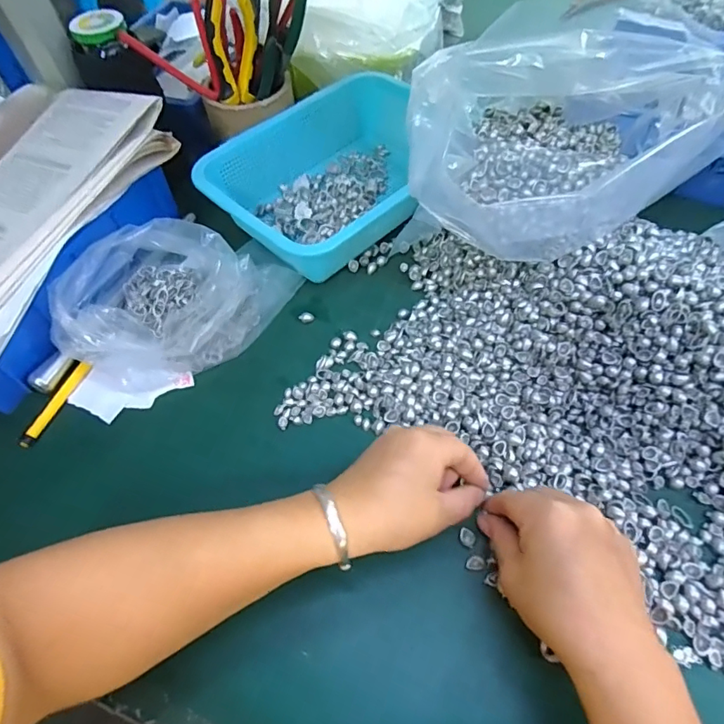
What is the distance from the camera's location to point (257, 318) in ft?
1.507

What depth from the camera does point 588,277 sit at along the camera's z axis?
395mm

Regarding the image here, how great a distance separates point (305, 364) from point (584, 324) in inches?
9.31

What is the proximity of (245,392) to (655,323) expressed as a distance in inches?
13.28

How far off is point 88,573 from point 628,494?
0.355 metres

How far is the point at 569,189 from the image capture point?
0.422 metres

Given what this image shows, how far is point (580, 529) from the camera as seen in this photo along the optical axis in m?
0.268

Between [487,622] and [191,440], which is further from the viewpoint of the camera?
[191,440]

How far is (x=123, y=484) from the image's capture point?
15.19 inches

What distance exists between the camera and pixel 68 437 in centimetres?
40.9

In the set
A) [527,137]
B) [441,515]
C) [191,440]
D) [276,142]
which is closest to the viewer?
[441,515]

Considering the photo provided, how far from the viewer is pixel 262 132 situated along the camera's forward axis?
504 mm

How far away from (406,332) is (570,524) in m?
0.219

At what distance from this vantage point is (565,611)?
9.93 inches

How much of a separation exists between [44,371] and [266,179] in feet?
0.951

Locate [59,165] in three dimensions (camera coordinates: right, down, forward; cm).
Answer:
(-25.6, -16.7, 41.0)

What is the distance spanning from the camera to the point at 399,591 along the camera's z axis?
323 millimetres

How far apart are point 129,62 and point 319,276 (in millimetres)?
278

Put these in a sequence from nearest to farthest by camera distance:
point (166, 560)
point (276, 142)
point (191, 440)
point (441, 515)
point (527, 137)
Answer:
point (166, 560)
point (441, 515)
point (191, 440)
point (527, 137)
point (276, 142)

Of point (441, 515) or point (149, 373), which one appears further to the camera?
point (149, 373)

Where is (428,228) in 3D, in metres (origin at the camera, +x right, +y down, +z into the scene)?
(0.067, -0.135, 0.490)

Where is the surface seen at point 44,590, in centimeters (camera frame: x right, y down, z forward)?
(-16.2, 11.7, 24.8)

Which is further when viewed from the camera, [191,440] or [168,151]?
[168,151]
